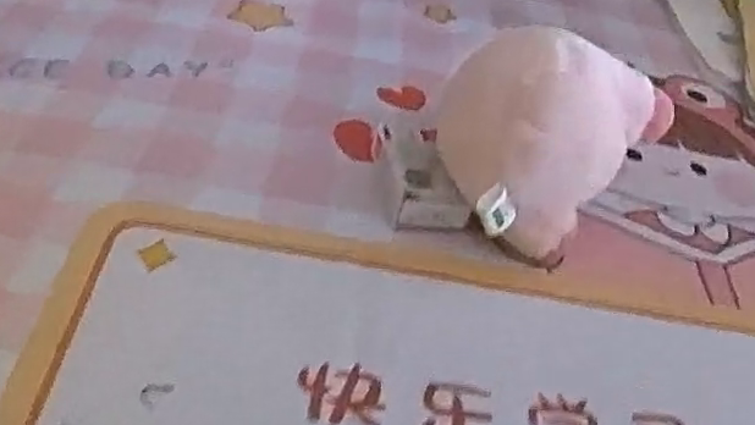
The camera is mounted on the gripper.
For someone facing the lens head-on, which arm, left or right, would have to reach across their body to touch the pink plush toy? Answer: right
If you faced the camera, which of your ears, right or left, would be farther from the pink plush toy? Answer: right
